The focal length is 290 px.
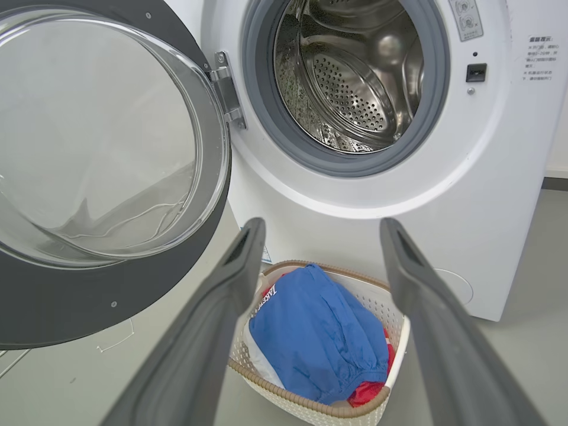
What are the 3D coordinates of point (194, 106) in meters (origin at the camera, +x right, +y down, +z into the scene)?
(-0.145, -0.175, 0.495)

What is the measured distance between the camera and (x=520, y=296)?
1.900 ft

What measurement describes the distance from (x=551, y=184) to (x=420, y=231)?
0.69 meters

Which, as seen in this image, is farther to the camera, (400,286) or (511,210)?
(511,210)

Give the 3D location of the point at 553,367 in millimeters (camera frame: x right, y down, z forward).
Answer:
(476, 277, 455)

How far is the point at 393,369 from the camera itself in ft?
1.25

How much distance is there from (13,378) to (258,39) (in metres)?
0.95

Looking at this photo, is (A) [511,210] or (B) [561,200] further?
(B) [561,200]

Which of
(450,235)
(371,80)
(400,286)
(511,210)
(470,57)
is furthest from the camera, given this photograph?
(371,80)

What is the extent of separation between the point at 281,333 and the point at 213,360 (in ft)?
1.63

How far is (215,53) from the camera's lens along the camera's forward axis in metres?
0.53

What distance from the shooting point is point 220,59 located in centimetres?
53.3

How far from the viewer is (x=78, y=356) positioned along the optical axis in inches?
29.56

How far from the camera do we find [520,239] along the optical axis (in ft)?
1.32

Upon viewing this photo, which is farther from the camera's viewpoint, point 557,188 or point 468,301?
point 557,188

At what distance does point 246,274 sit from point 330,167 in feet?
1.55

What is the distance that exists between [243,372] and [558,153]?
101.7 centimetres

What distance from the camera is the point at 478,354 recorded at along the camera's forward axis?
5.8cm

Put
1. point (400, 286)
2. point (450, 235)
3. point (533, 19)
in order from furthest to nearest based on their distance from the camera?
1. point (450, 235)
2. point (533, 19)
3. point (400, 286)

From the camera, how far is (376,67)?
0.74m

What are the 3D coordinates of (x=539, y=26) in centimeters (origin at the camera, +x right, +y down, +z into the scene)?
(26.8, -19.8, 26.8)

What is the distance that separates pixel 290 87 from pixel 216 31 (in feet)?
1.04

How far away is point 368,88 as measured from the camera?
772mm
